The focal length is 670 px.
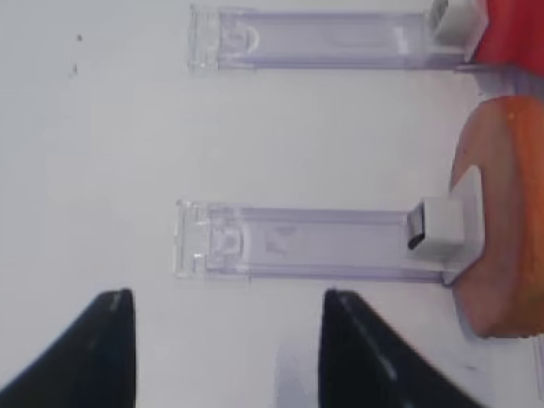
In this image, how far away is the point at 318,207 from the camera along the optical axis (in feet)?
1.091

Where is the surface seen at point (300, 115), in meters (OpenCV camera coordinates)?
(0.015, -0.046, 0.348)

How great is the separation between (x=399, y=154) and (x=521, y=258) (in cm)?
11.6

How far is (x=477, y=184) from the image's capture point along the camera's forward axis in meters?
0.273

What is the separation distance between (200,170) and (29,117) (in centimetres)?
9.7

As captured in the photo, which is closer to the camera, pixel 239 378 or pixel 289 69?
pixel 239 378

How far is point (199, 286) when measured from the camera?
32.0cm

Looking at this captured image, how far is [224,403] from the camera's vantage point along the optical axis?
0.305m

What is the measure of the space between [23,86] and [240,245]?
0.484ft

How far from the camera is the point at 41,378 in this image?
0.281 ft

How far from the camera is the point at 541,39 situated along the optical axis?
1.017 ft

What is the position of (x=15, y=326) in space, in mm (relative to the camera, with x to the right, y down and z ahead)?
(-120, 58, 313)

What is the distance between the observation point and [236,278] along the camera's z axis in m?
0.321

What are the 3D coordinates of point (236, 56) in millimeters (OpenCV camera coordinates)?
(-19, -80, 359)

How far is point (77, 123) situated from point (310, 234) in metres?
0.135

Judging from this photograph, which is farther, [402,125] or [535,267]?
[402,125]

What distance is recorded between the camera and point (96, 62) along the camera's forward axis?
35.8 cm

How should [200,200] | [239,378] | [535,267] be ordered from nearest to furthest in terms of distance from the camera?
[535,267]
[239,378]
[200,200]

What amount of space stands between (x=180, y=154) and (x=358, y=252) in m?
0.102

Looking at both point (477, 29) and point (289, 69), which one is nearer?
point (477, 29)

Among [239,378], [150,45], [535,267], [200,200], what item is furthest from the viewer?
[150,45]

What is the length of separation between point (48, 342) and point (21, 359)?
0.046 feet

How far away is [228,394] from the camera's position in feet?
1.003
